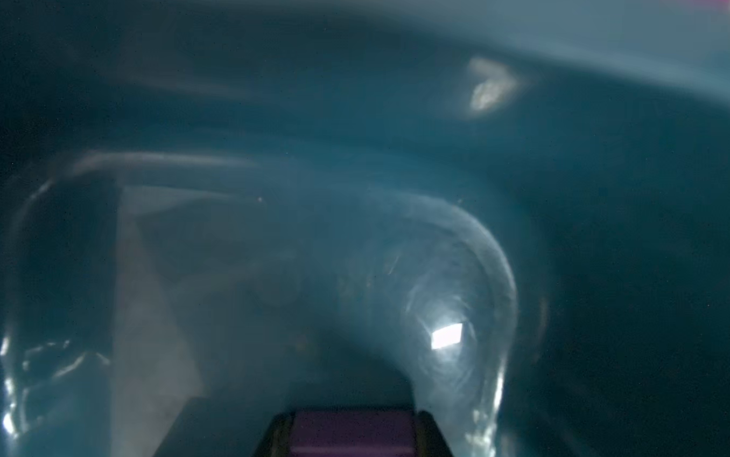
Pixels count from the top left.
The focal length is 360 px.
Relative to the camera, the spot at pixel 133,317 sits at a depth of 0.090 metres.
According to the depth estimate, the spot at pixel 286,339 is 0.094 metres from the camera.
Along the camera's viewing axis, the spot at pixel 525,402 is 0.101 metres out.
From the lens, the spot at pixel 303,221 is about 0.089 metres away.
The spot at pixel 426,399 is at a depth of 0.100 metres.
